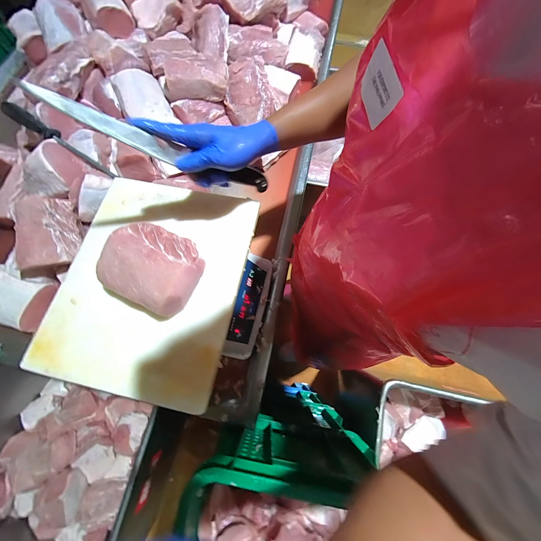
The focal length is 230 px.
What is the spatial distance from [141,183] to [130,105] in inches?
12.19

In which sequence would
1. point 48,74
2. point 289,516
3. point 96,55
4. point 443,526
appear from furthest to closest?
point 96,55
point 48,74
point 289,516
point 443,526

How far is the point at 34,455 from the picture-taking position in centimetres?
82.4

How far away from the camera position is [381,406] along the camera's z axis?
0.604m

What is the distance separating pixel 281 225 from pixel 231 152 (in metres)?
0.322

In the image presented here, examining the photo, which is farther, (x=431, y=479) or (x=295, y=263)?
(x=295, y=263)

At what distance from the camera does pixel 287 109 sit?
340 mm

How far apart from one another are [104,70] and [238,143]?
24.38 inches

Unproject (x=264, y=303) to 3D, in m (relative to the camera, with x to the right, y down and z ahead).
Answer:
(-0.014, 0.074, 0.522)

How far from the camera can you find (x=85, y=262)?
41.2cm

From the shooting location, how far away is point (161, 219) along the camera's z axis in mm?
437

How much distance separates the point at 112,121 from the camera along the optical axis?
277 millimetres

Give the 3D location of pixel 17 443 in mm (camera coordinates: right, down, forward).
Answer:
(-987, 675, 897)

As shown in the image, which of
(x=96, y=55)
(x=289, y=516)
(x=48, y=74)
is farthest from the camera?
(x=96, y=55)

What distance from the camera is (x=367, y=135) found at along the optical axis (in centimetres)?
20.6

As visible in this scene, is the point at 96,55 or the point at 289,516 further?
the point at 96,55

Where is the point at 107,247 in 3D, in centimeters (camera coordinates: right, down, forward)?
(-25.7, -3.6, 36.3)

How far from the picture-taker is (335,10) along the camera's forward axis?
887 millimetres

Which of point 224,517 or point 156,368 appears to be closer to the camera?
point 156,368

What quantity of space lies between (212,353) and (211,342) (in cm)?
1.7

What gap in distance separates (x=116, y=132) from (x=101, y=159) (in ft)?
1.261

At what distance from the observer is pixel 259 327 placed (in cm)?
51.5

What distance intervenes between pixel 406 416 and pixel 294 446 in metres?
0.585
